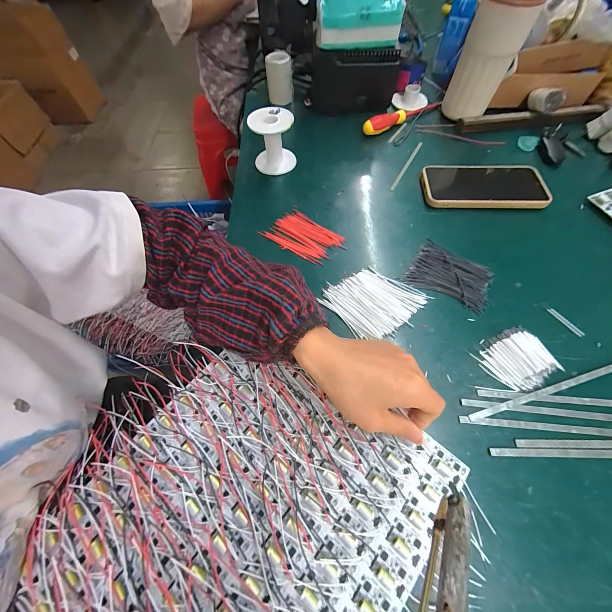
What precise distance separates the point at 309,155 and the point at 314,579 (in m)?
0.52

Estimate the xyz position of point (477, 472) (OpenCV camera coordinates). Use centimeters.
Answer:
(14.8, 14.4, 22.8)

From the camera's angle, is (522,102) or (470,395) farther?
(522,102)

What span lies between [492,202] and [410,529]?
39.6cm

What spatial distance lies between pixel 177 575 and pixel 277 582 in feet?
0.25

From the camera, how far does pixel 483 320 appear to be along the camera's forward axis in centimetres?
29.6

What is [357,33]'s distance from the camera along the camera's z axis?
395 mm

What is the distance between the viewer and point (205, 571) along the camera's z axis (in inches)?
7.73

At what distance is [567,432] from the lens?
0.24 meters

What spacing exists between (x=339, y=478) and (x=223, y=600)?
0.11 m

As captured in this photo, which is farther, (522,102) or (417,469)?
(522,102)

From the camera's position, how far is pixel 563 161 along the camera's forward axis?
1.373 ft

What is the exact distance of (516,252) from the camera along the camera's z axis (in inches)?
13.19

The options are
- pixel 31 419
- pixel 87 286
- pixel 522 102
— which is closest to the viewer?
pixel 31 419

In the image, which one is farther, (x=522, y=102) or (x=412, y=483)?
(x=522, y=102)

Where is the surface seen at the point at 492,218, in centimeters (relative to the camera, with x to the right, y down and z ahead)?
(25.8, -12.0, 36.3)

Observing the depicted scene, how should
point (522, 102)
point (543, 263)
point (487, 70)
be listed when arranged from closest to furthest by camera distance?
1. point (543, 263)
2. point (487, 70)
3. point (522, 102)

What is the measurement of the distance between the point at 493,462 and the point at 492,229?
28.1 cm

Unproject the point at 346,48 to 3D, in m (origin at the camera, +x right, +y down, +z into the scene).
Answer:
(0.062, -0.398, 0.406)

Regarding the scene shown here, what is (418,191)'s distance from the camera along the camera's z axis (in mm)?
396

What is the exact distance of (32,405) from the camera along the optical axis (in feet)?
0.64

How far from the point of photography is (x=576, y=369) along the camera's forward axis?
0.885 feet

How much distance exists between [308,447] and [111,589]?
0.17 metres
